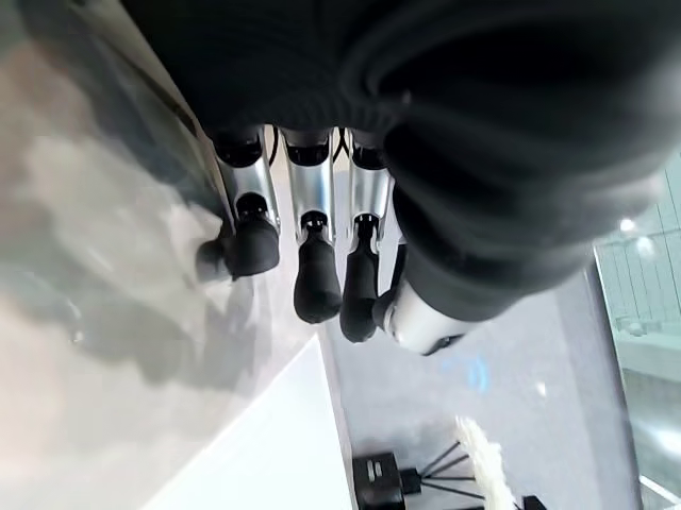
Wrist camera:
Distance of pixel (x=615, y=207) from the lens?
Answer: 5cm
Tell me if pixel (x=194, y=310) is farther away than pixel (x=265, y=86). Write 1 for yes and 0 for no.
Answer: 1
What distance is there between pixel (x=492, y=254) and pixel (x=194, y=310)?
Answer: 9cm
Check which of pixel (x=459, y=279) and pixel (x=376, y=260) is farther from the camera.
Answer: pixel (x=376, y=260)
